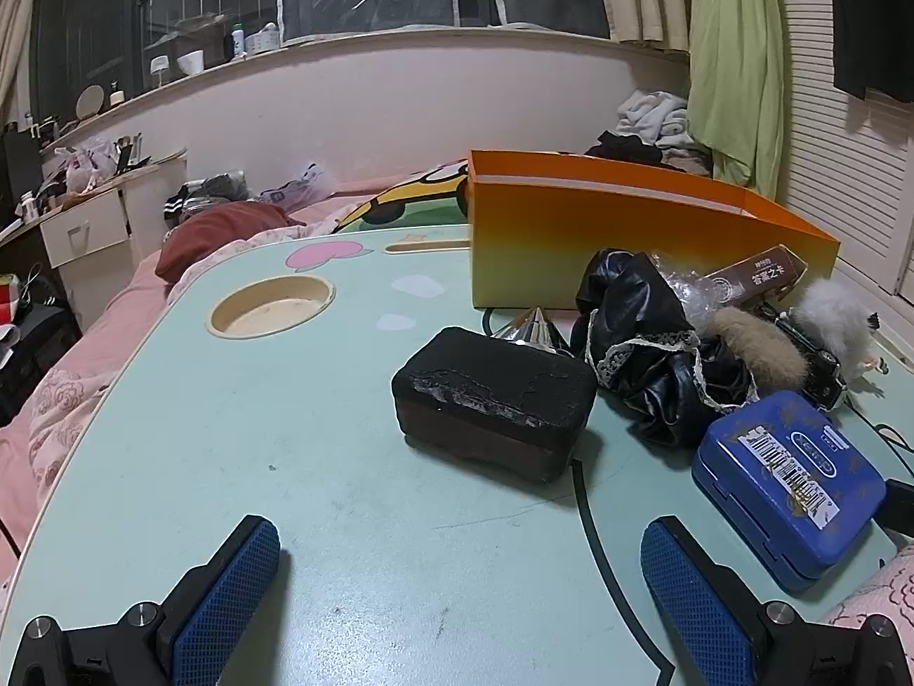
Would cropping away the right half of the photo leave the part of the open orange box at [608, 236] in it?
no
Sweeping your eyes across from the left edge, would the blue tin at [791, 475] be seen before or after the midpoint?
after
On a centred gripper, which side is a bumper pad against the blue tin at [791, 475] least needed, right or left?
left
